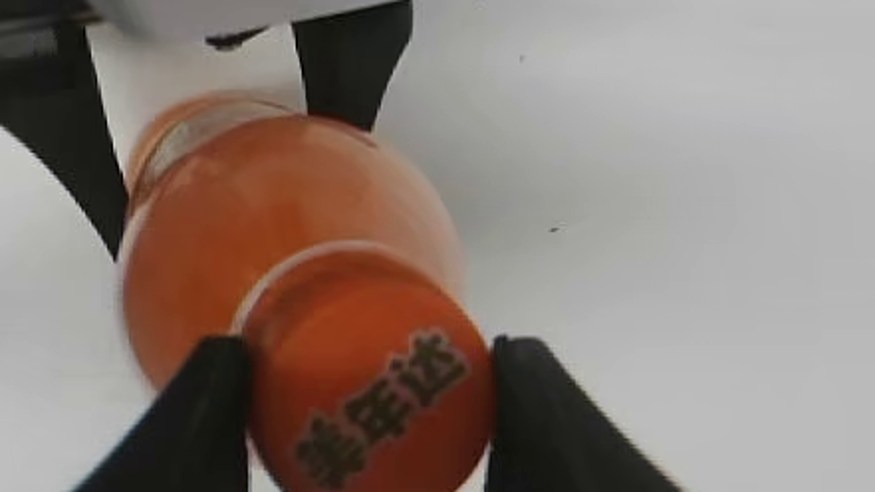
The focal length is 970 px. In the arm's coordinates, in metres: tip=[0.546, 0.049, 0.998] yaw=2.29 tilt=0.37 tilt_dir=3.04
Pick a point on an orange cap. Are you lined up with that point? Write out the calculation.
Orange cap: pixel (374, 397)
Spot straight below the gripper: (371, 415)
Offset right in the picture ≈ -0.003 m
Offset up in the picture ≈ 0.006 m
Picture right, in the arm's axes = (cos(yaw), sin(yaw)) = (cos(2.29), sin(2.29)) = (-0.659, 0.752)
Picture up, in the arm's axes = (-sin(yaw), cos(yaw)) = (-0.752, -0.659)
Move = offset right · picture right + offset up · picture up = -0.003 · (-0.659, 0.752) + 0.006 · (-0.752, -0.659) = (-0.003, -0.006) m
Target = tip + move = (0.546, 0.049) + (-0.003, -0.006) = (0.543, 0.043) m
Distance to move = √((-0.003)² + (-0.006)²) = 0.007 m
Lined up (within 0.02 m)? 0.007 < 0.02, so yes
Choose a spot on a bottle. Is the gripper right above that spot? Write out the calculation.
Bottle: pixel (282, 229)
Spot straight below the gripper: (371, 415)
Offset right in the picture ≈ -0.006 m
Offset up in the picture ≈ 0.019 m
Picture right, in the arm's axes = (cos(yaw), sin(yaw)) = (cos(2.29), sin(2.29)) = (-0.659, 0.752)
Picture up, in the arm's axes = (-sin(yaw), cos(yaw)) = (-0.752, -0.659)
Move = offset right · picture right + offset up · picture up = -0.006 · (-0.659, 0.752) + 0.019 · (-0.752, -0.659) = (-0.010, -0.017) m
Target = tip + move = (0.546, 0.049) + (-0.010, -0.017) = (0.536, 0.032) m
Distance to move = √((-0.010)² + (-0.017)²) = 0.01972 m
Lined up (within 0.02 m)? 0.01972 < 0.02, so yes
